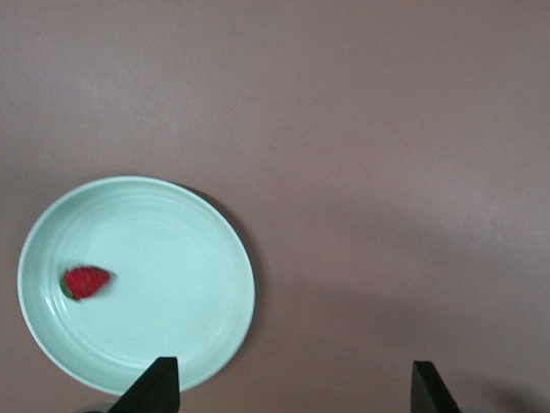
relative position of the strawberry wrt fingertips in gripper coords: Left: 19.4 cm, then up: 0.5 cm, then forward: 17.4 cm
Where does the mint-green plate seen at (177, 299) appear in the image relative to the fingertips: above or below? Above
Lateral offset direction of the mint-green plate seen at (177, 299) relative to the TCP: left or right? Left
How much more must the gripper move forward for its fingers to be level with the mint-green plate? 20.2 cm
